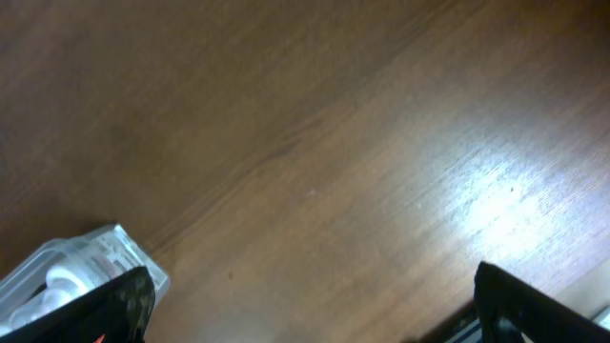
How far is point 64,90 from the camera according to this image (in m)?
0.37

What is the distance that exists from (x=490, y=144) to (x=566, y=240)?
16.7cm

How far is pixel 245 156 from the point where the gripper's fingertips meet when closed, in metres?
0.30

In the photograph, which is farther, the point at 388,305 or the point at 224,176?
the point at 388,305

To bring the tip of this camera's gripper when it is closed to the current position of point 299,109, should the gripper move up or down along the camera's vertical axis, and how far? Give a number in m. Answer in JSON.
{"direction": "up", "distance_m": 0.109}

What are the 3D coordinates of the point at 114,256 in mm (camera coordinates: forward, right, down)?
(345, -211, 97)

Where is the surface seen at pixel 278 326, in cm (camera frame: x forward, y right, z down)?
(41.7, -3.2, 21.1)

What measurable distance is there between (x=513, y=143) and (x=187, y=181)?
0.41 meters

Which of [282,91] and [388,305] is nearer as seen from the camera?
[282,91]

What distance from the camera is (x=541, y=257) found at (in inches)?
15.80

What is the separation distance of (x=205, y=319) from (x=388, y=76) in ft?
1.29

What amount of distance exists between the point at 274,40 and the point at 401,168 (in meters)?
0.22

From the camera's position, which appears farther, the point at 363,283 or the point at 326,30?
the point at 363,283

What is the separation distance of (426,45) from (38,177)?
0.51 m

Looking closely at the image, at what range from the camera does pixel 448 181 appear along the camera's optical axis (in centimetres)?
38.6

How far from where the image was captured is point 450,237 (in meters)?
0.40

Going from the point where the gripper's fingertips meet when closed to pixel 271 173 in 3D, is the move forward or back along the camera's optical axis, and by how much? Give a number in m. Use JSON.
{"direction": "forward", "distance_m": 0.290}

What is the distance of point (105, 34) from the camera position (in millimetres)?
361

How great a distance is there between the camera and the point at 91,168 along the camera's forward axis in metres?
0.38

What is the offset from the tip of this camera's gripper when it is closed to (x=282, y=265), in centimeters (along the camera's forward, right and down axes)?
(30.8, -2.5, 8.9)

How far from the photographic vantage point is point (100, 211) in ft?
1.29

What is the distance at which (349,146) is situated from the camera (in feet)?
1.24

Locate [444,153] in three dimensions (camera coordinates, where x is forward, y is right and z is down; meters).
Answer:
(0.380, 0.176, -0.021)

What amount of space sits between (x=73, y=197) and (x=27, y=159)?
2.86 inches

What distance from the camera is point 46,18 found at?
358 mm
